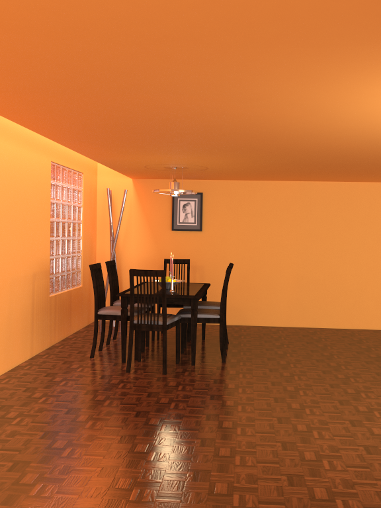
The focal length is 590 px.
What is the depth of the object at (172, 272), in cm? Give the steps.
Opposite edges: (170, 253), (172, 293)
True span ≈ 34.8 cm
Span in pixels = √((172 - 170)² + (293 - 253)²) = 40 px
Distance = focal length × true span / span in pixels = 590 × 34.8 / 40 = 513.3 cm
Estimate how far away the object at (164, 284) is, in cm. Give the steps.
Opposite edges: (147, 282), (189, 285)
True span ≈ 38.1 cm
Span in pixels = √((189 - 147)² + (285 - 282)²) = 42 px
Distance = focal length × true span / span in pixels = 590 × 38.1 / 42 = 535.2 cm
